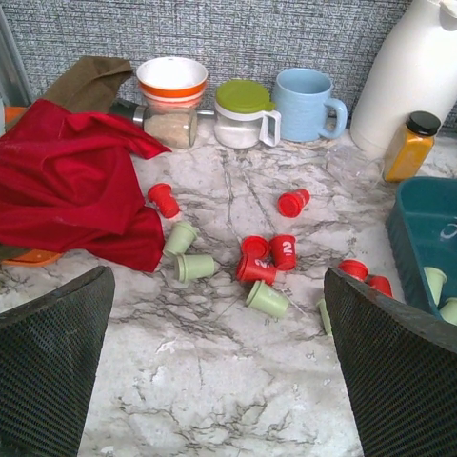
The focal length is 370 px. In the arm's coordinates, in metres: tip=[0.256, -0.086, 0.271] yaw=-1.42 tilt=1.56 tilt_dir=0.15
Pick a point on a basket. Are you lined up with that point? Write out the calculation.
Basket: pixel (412, 248)
Going straight down, the gripper lands at: (199, 423)
Gap right in the image ≈ 0.236 m
Gap up in the image ≈ 0.171 m
Image right, in the arm's axes = (cos(yaw), sin(yaw)) = (cos(-1.42), sin(-1.42)) = (0.150, -0.989)
Image up, in the arm's axes = (-sin(yaw), cos(yaw)) = (0.989, 0.150)
Move = gap right · image right + gap up · image up = 0.236 · (0.150, -0.989) + 0.171 · (0.989, 0.150) = (0.205, -0.208) m
New position = tip + move = (0.256, -0.086) + (0.205, -0.208) = (0.461, -0.294) m
Distance to move = √(0.205² + (-0.208)²) = 0.292 m
Lined up (within 0.02 m)? 0.292 ≥ 0.02, so no
